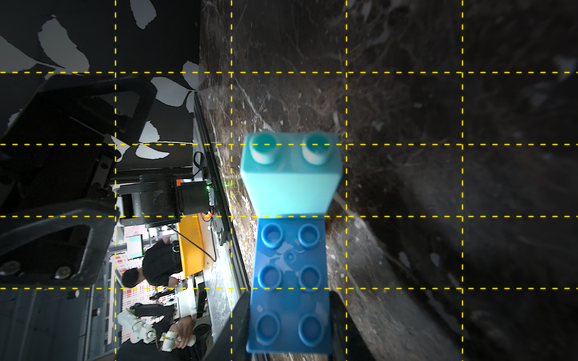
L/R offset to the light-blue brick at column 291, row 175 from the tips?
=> Right 0.1 centimetres
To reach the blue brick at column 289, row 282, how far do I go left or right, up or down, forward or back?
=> Right 0.1 centimetres, up 1.9 centimetres and back 0.6 centimetres
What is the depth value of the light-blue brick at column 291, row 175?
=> 6.3 centimetres
